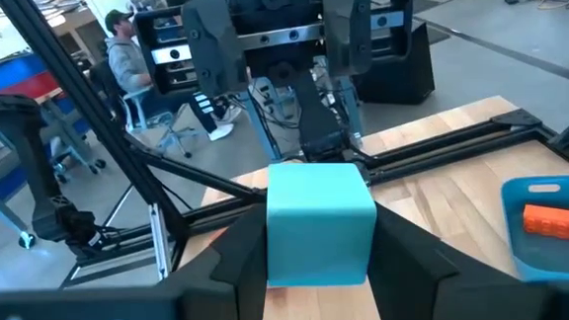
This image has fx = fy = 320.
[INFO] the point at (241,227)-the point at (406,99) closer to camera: The point at (241,227)
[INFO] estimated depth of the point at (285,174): 10.9 centimetres
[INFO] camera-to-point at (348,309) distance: 42.8 centimetres
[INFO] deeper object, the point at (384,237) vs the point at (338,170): The point at (338,170)
